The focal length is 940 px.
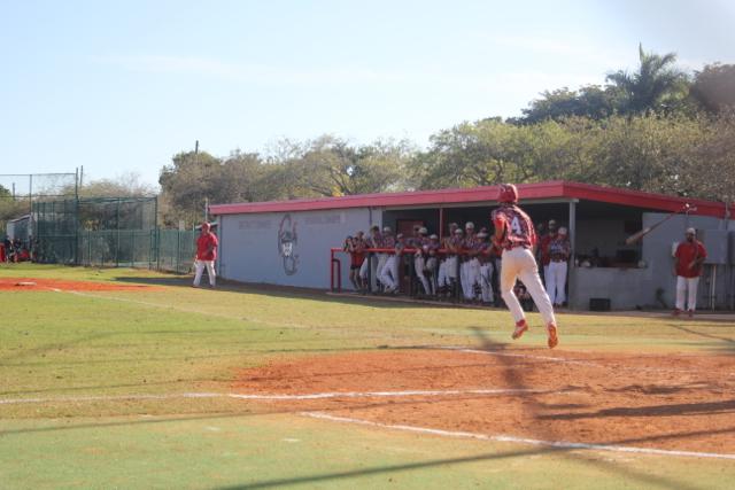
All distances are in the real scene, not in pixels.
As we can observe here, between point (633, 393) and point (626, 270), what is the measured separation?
16724mm

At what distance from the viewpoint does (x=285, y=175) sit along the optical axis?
7462 cm

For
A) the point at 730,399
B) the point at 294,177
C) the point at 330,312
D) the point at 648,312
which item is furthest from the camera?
the point at 294,177

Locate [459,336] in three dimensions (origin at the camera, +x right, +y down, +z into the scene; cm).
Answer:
(150, 149, 1520)

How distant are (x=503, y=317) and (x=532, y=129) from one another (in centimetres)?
3860

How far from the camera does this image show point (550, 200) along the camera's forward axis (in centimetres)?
2545

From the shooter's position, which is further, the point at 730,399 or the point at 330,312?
the point at 330,312

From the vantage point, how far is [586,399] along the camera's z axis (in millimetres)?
9031

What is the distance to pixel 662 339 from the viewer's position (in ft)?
52.1

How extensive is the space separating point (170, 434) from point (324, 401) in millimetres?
2106

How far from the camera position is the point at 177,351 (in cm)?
1245

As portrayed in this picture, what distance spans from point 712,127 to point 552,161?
13956 millimetres

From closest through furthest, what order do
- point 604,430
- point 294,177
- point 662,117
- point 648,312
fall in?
point 604,430 < point 648,312 < point 662,117 < point 294,177

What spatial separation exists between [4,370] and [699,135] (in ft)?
120

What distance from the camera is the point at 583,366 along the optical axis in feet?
37.6

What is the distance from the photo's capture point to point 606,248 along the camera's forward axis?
33.8m

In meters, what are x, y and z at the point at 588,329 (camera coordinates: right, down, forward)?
(4.12, 1.58, 17.44)

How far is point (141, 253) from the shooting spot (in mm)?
46812

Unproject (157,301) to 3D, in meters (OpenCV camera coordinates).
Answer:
(-5.03, 1.35, 22.47)

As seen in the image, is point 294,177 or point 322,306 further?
point 294,177

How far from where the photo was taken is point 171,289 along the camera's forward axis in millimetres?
28375

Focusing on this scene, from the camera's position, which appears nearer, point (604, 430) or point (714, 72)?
point (604, 430)

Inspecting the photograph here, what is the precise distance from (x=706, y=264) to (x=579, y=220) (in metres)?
8.48
